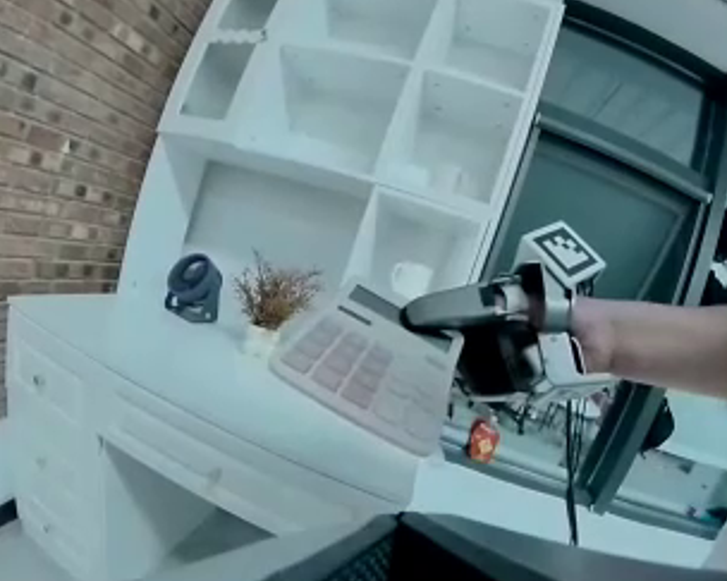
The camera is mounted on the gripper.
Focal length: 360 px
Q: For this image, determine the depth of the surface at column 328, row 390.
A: 22.1 cm.
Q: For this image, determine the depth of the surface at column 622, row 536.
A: 110.4 cm.
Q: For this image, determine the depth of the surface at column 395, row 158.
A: 91.7 cm.
